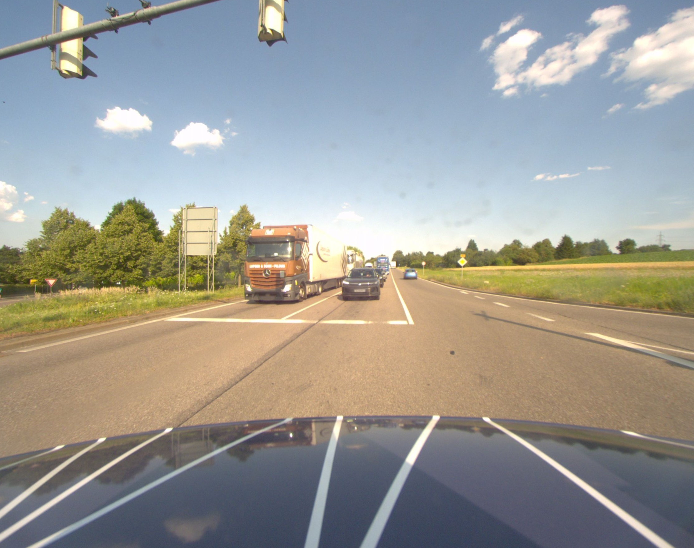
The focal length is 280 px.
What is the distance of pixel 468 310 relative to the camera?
10.9m

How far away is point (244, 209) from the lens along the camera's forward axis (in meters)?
32.9

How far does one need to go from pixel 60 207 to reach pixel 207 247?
31.8 meters

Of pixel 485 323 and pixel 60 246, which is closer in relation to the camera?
pixel 485 323

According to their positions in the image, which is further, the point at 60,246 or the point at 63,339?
the point at 60,246

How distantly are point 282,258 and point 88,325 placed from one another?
6.81 meters

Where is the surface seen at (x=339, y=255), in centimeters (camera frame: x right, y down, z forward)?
(-68, -151, 2392)

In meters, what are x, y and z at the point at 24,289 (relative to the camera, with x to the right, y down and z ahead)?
(-58.17, 2.79, 49.59)

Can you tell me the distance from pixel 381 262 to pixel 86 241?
48616mm

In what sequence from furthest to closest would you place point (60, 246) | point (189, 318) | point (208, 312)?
1. point (60, 246)
2. point (208, 312)
3. point (189, 318)

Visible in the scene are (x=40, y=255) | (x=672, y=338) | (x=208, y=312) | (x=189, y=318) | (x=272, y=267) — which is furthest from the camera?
(x=40, y=255)

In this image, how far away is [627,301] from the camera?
1030cm

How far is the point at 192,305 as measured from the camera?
12368 millimetres

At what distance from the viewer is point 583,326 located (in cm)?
788

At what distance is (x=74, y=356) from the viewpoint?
5669 mm

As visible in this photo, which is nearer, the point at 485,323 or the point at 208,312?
the point at 485,323

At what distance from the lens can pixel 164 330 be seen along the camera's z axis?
8.15m

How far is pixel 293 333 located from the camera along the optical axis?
296 inches

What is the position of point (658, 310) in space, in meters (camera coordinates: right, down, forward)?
(10.08, 1.18, 9.52)

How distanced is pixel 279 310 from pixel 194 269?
69.4 ft

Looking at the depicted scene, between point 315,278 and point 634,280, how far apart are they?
58.3 feet

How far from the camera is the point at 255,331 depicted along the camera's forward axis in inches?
311

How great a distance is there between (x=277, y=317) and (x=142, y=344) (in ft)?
13.3
